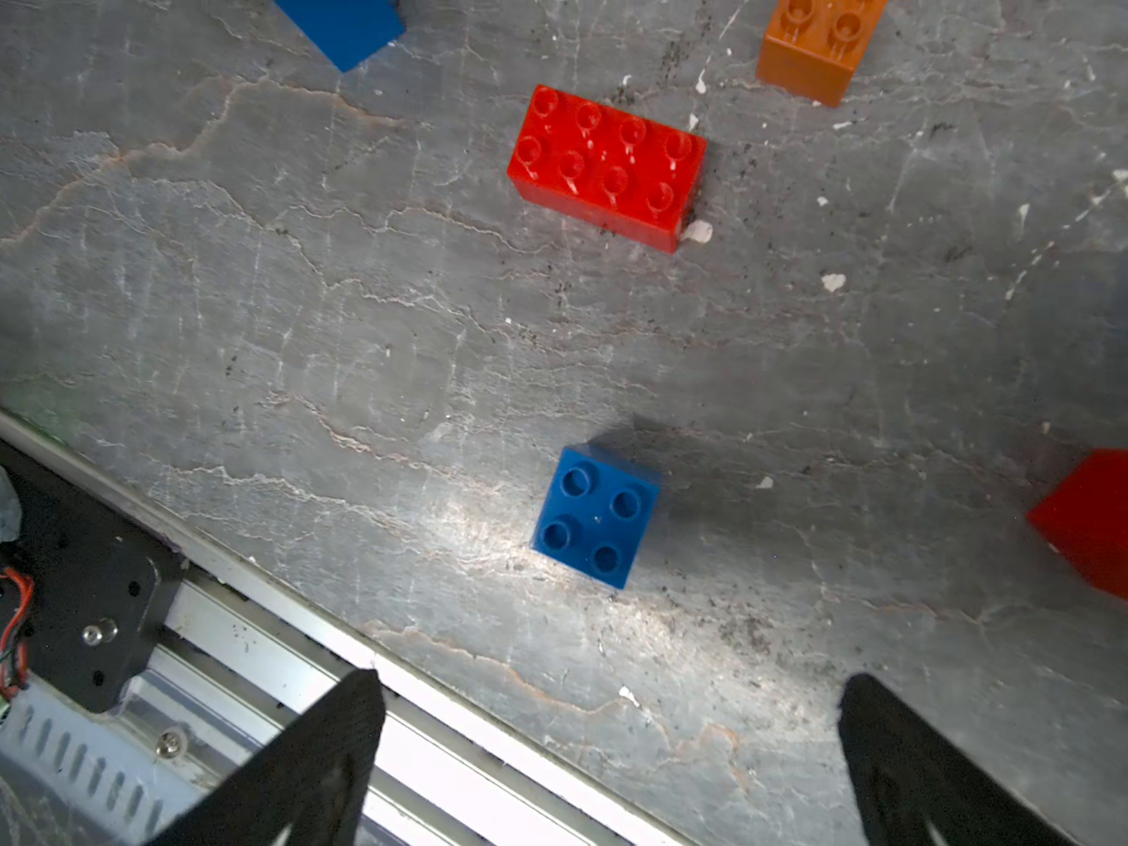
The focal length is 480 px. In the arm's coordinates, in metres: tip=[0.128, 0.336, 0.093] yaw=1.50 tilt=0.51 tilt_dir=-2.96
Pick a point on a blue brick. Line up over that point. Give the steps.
Blue brick: pixel (602, 495)
Going straight down, the gripper lands at: (652, 575)
Offset right in the picture ~ -0.012 m
Offset up in the picture ~ 0.032 m
Picture right, in the arm's axes = (cos(yaw), sin(yaw)) = (cos(1.50), sin(1.50)) = (0.071, 0.997)
Picture up, in the arm's axes = (-sin(yaw), cos(yaw)) = (-0.997, 0.071)
Move = offset right * picture right + offset up * picture up = -0.012 * (0.071, 0.997) + 0.032 * (-0.997, 0.071) = (-0.033, -0.010) m
Goal = tip + move = (0.128, 0.336) + (-0.033, -0.010) = (0.095, 0.326) m
Distance to move = sqrt((-0.033)**2 + (-0.010)**2) = 0.034 m
Lined up already (within 0.02 m)? 0.034 >= 0.02, so no
